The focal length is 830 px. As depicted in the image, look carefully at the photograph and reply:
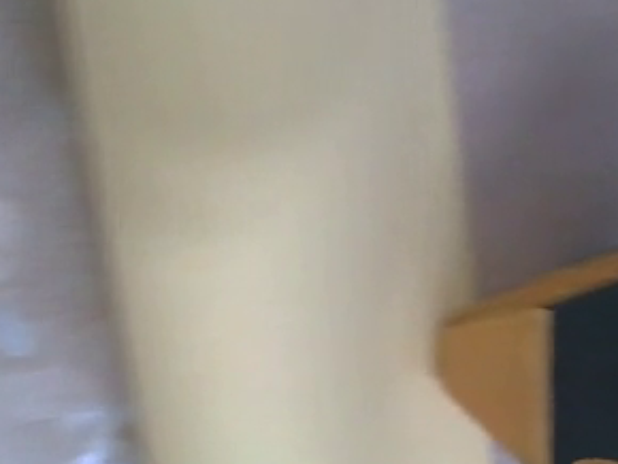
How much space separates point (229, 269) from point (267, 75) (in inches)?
1.57

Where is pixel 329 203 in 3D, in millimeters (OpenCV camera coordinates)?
(5, -6, 181)

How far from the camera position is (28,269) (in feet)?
0.516

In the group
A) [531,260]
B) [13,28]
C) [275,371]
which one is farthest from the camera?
[531,260]

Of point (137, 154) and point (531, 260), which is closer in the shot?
point (137, 154)

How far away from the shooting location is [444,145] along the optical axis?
191 mm

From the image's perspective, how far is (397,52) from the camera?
18.2cm

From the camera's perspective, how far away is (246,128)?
0.170m

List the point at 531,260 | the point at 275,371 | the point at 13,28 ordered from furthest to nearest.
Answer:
1. the point at 531,260
2. the point at 275,371
3. the point at 13,28

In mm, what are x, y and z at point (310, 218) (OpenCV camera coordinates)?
(1, -3, 179)

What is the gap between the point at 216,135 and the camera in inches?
6.60

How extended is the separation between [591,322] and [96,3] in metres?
0.111

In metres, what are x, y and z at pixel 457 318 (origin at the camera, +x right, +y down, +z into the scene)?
(0.035, 0.020, 0.196)

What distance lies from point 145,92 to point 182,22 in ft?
0.049

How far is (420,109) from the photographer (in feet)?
0.614

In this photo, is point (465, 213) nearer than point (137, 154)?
No

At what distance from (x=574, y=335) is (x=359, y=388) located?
0.053m

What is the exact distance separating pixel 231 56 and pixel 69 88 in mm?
31

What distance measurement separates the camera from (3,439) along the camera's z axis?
6.31 inches

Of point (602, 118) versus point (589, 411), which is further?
point (602, 118)

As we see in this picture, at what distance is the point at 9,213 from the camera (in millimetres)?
154

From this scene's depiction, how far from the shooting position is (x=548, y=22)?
19.9 centimetres

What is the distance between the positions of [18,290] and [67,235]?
0.013 meters
